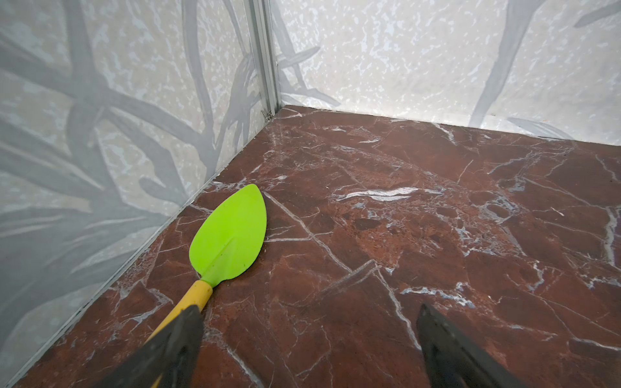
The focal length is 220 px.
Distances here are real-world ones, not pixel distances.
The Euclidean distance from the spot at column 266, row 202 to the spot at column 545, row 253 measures 280 millimeters.
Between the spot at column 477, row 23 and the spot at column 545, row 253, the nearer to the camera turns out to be the spot at column 545, row 253.
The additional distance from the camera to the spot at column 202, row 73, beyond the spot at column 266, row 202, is 62 millimeters.
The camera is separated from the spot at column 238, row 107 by 411 millimeters.
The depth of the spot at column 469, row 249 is 207 millimeters.
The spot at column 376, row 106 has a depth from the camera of 425 millimeters.
